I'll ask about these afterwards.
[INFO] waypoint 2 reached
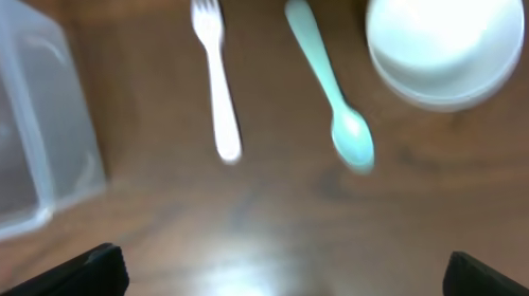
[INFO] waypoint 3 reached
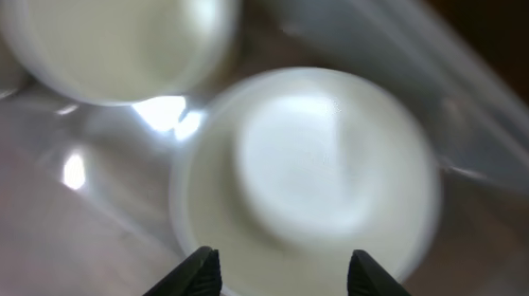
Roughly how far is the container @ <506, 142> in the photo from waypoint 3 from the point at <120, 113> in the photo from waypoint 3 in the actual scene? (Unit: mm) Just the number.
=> 244
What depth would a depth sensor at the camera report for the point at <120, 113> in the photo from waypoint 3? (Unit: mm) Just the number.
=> 212
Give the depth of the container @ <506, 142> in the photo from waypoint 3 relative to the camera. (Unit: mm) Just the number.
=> 213
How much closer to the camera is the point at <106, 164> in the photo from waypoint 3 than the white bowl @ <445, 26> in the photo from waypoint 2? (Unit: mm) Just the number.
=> 79
